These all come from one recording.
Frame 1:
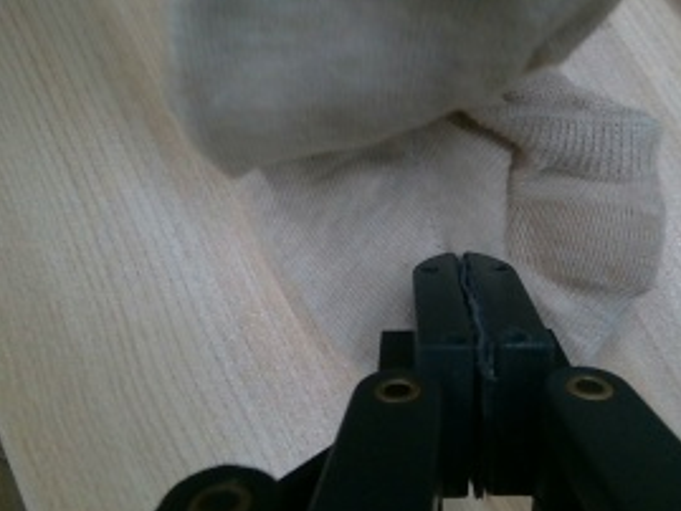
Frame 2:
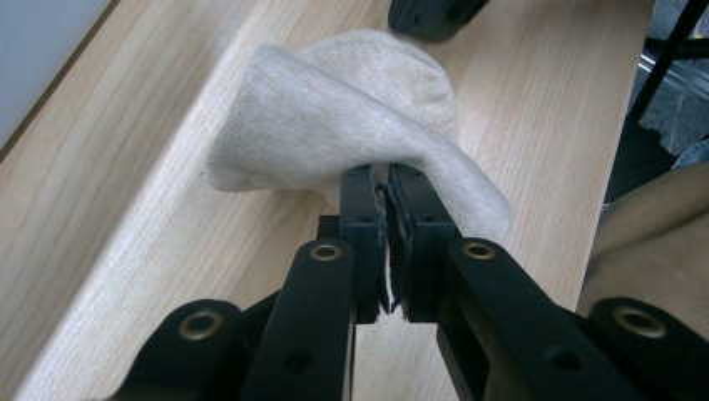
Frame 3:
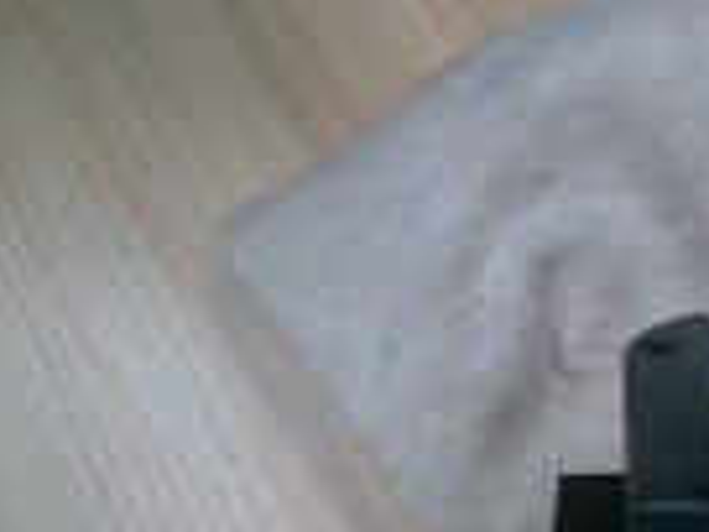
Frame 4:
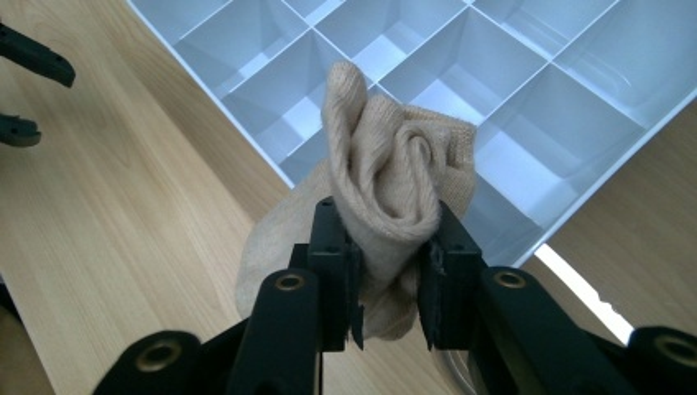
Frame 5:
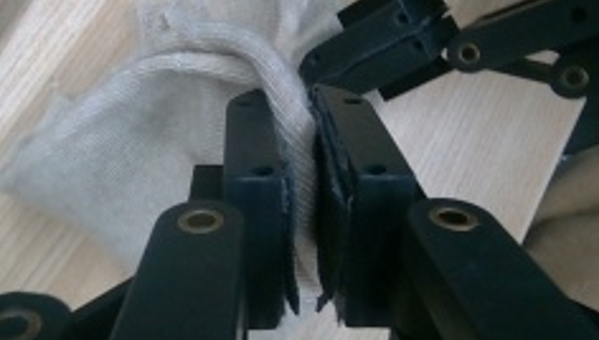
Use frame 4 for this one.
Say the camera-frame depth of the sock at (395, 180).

~8.2cm

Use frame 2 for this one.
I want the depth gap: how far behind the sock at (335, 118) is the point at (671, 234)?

~11.2cm

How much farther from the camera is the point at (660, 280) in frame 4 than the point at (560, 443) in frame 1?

16.3cm

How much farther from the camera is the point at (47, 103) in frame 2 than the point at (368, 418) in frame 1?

7.6cm

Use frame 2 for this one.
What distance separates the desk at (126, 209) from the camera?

~12.8cm

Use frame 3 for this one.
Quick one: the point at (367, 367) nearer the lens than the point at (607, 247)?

no

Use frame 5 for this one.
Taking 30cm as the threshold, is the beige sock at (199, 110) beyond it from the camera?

no

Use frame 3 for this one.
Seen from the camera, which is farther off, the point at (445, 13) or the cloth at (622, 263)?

the point at (445, 13)

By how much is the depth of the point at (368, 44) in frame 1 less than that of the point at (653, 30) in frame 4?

15.9cm

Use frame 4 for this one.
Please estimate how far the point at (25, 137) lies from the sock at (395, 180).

~24.5cm

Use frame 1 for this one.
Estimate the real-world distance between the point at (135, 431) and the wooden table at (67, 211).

~5.2cm

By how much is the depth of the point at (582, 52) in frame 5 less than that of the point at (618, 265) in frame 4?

10.0cm

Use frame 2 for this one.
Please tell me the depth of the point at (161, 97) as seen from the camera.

~13.8cm

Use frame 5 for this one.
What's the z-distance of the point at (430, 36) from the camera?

~13.4cm

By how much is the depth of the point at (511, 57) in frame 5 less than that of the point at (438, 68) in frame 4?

13.3cm

